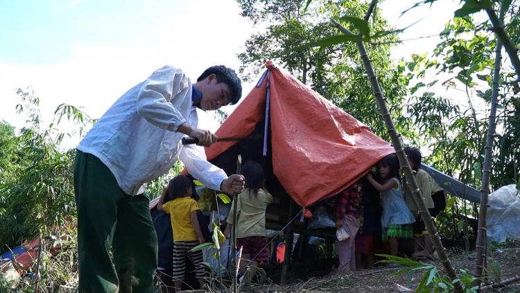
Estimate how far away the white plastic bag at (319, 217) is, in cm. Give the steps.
Opposite edges: (307, 224), (335, 224)
True span ~ 23.0 cm
Span in pixels = 335 - 307 = 28 px
Focal length ~ 510 px
Depth = focal length * true span / span in pixels = 510 * 23.0 / 28 = 418.9 cm
